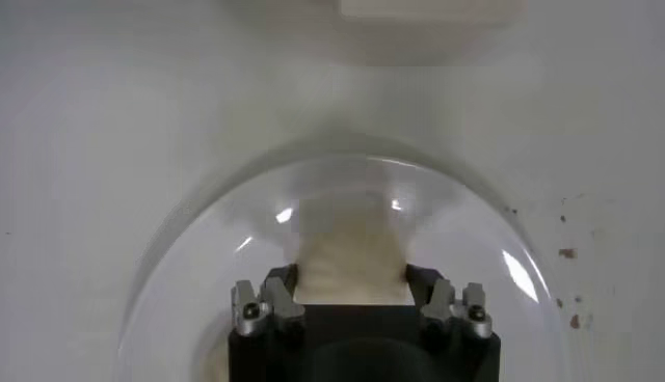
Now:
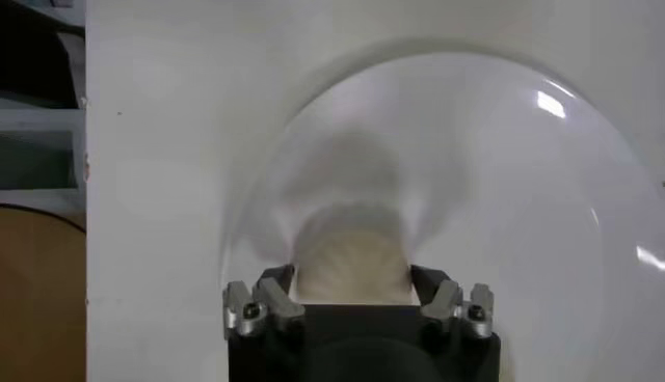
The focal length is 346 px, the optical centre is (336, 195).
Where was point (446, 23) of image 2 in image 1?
[340, 115]
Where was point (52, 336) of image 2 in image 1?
out of view
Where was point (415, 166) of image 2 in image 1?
[313, 260]
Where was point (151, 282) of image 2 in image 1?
out of view
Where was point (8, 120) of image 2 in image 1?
out of view
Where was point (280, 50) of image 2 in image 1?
[177, 154]
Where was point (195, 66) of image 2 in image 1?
[92, 177]
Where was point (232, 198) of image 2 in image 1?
[133, 306]
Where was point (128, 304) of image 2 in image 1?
out of view
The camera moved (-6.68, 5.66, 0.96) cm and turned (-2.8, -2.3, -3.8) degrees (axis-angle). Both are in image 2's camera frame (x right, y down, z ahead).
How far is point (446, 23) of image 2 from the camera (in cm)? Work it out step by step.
Same point in image 1: (340, 115)
Lens distortion: small
With the camera's turn undone = (340, 115) rotated by (2.8, 2.3, 3.8) degrees = (360, 98)
Shift in x = 360 − 446 = -86 px
Pixels from centre = 360 − 336 = 24 px
Depth = (focal length × move right − pixels from centre × move ahead) / shift = (346 × (-6.68) − 24 × 0.96) / (-86) = (-2311.28 − 23.04) / (-86) = -2334.32 / (-86) = 27.1 cm
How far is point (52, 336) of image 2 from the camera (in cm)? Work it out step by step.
Same point in image 1: out of view, so can't triangulate
Depth by eye ≈ 91.1 cm
